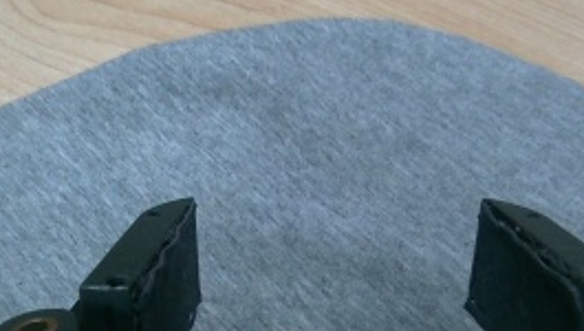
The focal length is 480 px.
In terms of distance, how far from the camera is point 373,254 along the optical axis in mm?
123

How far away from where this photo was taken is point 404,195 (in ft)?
0.434

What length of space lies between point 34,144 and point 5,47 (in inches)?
1.78

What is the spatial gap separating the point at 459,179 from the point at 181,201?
0.080 metres

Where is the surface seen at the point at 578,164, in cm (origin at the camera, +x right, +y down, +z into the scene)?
(8.2, 0.0, 13.6)

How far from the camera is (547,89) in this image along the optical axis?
149 mm

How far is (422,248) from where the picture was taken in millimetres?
124

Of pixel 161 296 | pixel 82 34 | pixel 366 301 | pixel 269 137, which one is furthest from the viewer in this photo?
pixel 82 34

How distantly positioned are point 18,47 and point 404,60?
12.5cm

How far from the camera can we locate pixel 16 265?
0.391 feet

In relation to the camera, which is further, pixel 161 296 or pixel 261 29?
pixel 261 29

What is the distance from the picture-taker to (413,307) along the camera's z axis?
0.382 ft

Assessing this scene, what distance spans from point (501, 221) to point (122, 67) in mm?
114

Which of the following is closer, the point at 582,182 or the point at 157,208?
the point at 157,208

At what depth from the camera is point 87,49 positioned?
0.524ft

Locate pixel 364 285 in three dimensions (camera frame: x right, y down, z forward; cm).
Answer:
(1.8, 3.0, 11.9)

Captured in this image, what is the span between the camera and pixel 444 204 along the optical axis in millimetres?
131

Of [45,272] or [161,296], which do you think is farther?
[45,272]

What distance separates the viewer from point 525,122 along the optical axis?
0.143 m

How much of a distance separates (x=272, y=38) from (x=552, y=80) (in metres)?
0.088

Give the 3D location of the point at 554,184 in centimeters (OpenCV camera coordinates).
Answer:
(7.4, 0.5, 13.3)

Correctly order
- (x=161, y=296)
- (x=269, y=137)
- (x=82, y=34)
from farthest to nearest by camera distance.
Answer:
(x=82, y=34), (x=269, y=137), (x=161, y=296)

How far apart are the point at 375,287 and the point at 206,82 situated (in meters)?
0.077
